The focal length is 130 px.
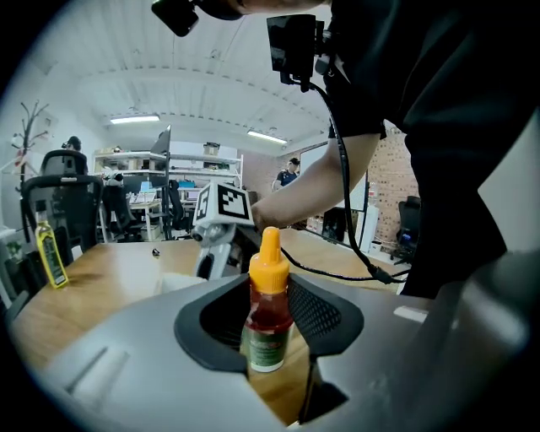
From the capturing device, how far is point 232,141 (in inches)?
143.50

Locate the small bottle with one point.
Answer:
(267,292)

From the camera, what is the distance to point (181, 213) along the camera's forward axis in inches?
75.68

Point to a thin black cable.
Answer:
[346,187]

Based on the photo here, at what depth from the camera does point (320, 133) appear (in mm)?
3192

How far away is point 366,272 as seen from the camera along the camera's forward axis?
29.8 cm

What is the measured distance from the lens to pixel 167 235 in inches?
66.31

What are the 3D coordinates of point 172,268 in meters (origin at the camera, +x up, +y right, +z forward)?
(-0.151, -0.263, 0.279)

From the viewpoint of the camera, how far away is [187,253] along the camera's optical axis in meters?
0.373

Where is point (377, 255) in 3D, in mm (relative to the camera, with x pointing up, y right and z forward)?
(-786, 1988, 1889)

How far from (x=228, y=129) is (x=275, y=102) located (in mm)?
1633

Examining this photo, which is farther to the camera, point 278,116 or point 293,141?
point 293,141

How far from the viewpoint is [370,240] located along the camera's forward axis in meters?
1.985

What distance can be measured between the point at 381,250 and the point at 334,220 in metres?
1.159

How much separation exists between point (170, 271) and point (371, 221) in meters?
2.698

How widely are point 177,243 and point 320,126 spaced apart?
12.166 ft

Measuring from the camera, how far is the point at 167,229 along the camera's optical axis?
5.389ft

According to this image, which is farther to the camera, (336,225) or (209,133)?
(209,133)

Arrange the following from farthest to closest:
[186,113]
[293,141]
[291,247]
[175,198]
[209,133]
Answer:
[293,141] → [209,133] → [186,113] → [175,198] → [291,247]
